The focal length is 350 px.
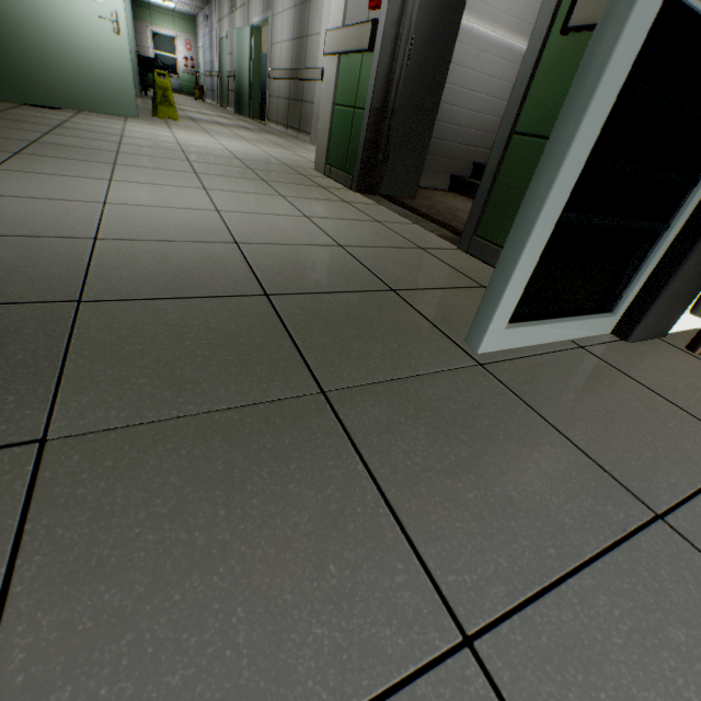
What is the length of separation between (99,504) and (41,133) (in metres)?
3.68

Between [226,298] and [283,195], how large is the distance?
1.67m

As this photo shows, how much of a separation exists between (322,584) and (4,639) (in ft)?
1.14

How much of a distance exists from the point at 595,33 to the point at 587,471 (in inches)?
35.5

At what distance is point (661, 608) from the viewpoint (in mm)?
529

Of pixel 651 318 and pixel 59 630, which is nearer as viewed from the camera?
pixel 59 630

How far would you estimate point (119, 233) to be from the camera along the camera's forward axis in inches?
53.8

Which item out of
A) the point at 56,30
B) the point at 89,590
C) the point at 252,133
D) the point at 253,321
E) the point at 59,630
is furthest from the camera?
the point at 252,133

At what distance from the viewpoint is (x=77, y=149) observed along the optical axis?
99.5 inches

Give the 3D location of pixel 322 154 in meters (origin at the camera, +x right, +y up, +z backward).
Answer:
(-0.28, 1.99, -3.56)

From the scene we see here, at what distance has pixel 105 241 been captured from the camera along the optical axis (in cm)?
128

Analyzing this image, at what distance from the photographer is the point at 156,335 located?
87 centimetres

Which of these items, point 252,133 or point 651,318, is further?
point 252,133

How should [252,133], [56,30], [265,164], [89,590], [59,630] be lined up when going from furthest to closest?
[252,133]
[56,30]
[265,164]
[89,590]
[59,630]

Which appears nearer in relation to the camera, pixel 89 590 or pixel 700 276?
pixel 89 590

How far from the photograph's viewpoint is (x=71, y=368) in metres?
0.73

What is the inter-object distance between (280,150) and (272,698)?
18.1 feet

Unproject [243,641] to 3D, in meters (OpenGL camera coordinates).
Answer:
(-0.13, -0.34, -0.41)

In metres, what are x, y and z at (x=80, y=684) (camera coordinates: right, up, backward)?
(-0.28, -0.34, -0.36)

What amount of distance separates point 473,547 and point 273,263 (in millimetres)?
1177

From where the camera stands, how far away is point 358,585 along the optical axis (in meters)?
0.48

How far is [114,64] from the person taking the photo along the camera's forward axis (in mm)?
4277

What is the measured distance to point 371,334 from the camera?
3.48ft
